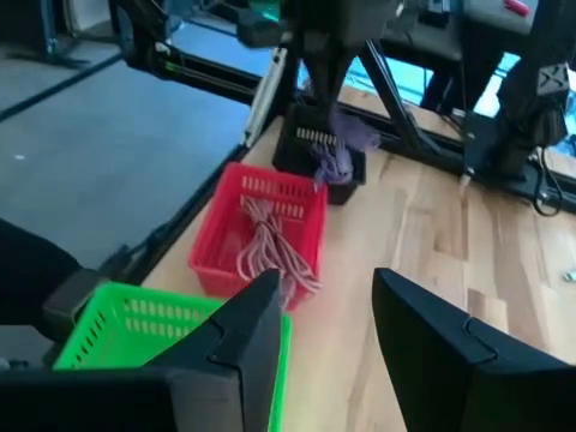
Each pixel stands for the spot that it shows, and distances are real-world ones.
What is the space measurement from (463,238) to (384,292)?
0.45m

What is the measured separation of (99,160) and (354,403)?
1770mm

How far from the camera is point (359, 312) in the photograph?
15.49 inches

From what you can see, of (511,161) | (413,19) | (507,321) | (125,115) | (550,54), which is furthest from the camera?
(125,115)

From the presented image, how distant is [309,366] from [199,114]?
2031mm

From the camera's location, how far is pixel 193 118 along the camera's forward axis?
214.3 cm

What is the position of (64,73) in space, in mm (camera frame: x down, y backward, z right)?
(-831, -2278, -1308)

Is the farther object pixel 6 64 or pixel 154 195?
pixel 6 64

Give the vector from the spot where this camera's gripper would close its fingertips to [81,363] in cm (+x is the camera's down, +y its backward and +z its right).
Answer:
(8.8, -17.3, -16.2)

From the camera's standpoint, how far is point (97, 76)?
7.609 ft

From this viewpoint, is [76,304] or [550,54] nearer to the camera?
[76,304]

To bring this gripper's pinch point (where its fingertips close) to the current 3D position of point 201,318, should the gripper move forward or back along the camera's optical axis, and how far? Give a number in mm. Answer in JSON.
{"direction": "forward", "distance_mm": 210}

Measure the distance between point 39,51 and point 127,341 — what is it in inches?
103.93

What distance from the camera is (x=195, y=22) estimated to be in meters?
3.15

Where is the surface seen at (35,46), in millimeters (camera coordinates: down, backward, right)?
(-1006, -2309, -1497)

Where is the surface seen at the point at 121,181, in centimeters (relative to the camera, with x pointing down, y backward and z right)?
(-14.9, -170.0, -72.2)

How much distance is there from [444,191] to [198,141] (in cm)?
162.9

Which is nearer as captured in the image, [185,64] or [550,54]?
[550,54]

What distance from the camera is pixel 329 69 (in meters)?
0.40

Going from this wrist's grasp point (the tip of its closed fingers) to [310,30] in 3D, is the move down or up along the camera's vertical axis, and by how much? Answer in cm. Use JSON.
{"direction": "up", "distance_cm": 19.7}

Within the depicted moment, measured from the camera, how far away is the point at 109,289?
30.6 centimetres

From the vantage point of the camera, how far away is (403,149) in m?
0.61

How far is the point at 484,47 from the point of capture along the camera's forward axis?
0.80 m

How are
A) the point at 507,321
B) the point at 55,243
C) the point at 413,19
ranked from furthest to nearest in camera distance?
the point at 55,243
the point at 413,19
the point at 507,321

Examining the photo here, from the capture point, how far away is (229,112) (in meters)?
2.24

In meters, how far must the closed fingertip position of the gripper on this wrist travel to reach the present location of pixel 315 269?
0.24

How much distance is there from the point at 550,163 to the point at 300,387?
58.8 cm
